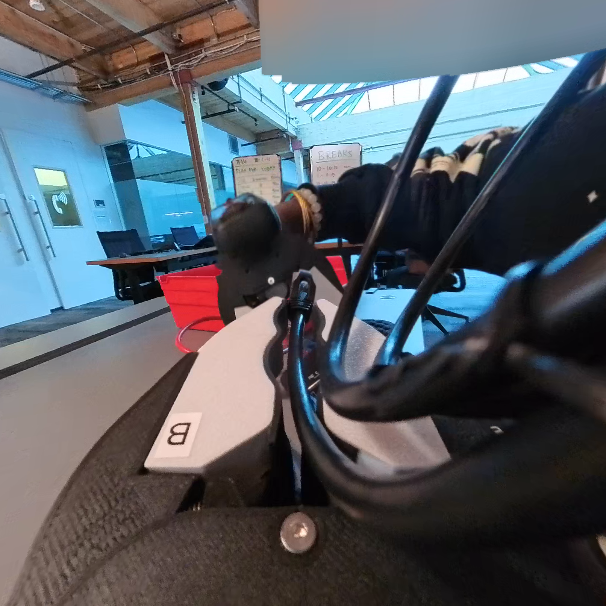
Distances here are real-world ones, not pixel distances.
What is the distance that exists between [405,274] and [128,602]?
6.896 ft

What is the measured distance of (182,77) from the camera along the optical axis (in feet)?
14.423

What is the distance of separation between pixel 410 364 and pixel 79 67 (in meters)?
6.277

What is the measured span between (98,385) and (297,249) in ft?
1.007

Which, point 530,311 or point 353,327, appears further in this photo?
point 353,327

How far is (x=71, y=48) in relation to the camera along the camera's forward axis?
14.012 feet

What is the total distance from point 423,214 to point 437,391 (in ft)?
1.143

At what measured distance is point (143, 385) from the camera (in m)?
0.361

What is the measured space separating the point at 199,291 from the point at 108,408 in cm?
24.1

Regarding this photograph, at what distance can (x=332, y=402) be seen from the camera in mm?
75

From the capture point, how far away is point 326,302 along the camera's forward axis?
122 mm

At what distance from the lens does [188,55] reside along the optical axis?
4272mm

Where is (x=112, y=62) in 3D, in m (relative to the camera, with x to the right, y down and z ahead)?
(-2.753, -3.449, 4.660)

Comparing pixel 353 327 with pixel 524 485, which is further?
pixel 353 327

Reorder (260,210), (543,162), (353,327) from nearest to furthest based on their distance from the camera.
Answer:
(353,327), (260,210), (543,162)

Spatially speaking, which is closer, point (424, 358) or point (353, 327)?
point (424, 358)

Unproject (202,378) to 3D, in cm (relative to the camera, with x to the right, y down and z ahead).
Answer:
(-2.8, 2.2, 8.4)

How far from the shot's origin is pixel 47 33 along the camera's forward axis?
397.1cm

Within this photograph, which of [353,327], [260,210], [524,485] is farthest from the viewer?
[260,210]

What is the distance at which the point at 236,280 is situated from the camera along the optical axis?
0.278 metres

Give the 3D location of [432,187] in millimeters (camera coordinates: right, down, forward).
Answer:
(149, -131, 360)

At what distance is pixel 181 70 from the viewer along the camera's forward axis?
4.384 metres

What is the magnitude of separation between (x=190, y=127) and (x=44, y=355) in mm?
4948
